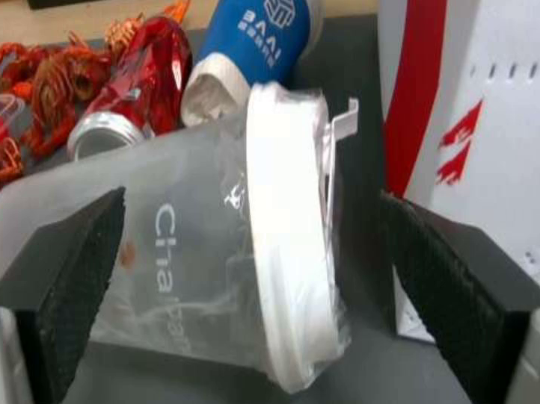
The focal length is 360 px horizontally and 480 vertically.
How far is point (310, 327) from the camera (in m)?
0.122
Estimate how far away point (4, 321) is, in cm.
7.5
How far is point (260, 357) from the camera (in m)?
0.132
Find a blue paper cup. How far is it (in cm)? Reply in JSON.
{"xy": [267, 22], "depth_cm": 26.6}
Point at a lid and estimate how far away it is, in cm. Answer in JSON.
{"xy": [292, 137], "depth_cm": 12.6}
